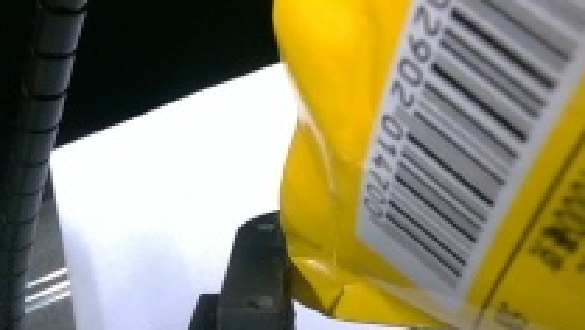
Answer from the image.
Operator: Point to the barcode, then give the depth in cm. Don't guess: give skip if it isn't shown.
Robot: [499, 107], 5.3 cm
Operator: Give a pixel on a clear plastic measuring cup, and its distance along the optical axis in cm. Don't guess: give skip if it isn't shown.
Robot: skip
